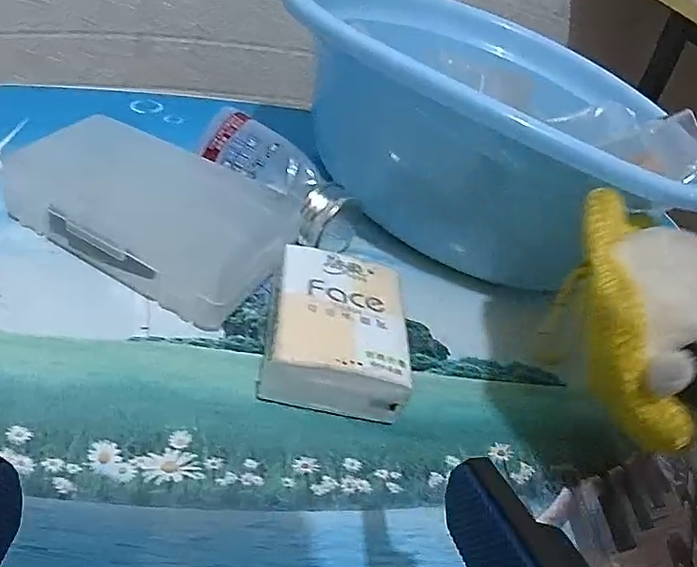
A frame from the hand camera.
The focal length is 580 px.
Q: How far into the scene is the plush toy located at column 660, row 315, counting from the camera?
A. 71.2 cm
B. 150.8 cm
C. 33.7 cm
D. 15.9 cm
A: D
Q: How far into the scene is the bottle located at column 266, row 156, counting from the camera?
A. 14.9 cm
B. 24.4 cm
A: B
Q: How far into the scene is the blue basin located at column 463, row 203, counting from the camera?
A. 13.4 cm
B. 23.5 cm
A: B
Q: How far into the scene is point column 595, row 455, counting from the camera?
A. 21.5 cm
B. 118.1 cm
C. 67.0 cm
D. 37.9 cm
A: A
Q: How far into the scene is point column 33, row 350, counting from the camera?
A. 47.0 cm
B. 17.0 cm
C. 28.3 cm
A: B
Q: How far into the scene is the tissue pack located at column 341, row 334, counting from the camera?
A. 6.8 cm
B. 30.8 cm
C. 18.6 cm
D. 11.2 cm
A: C
